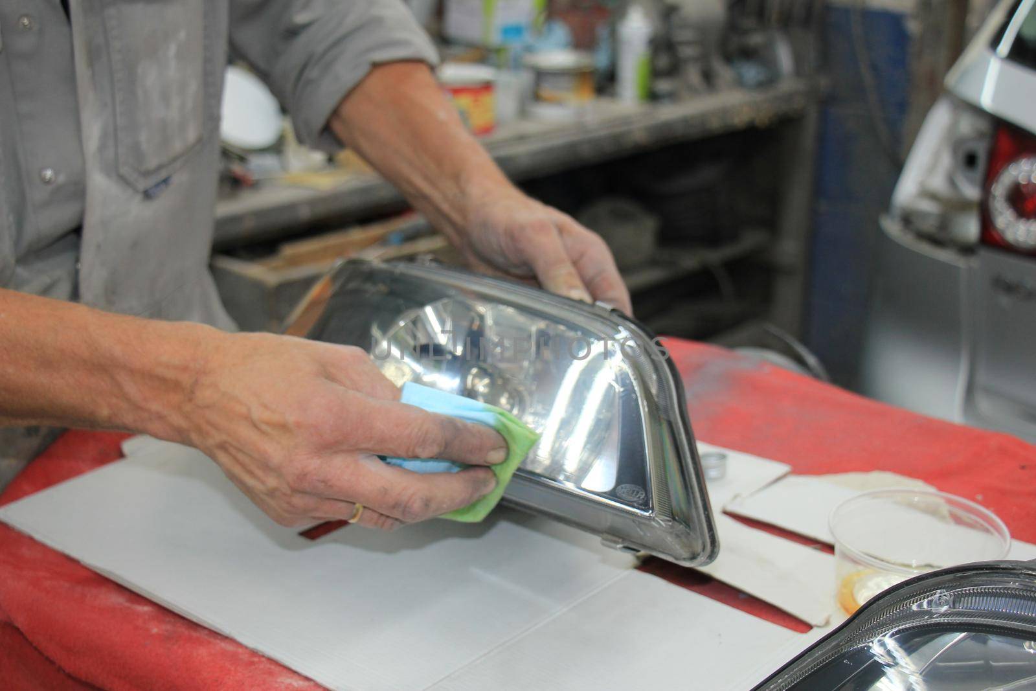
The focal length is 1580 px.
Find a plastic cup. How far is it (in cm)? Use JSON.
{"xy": [908, 539], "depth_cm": 121.0}
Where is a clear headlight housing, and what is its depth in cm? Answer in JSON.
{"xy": [548, 388], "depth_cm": 122.6}
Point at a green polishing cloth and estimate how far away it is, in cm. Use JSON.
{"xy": [474, 416], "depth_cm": 115.2}
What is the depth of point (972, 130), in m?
1.71
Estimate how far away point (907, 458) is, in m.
1.33
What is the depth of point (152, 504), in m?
1.29
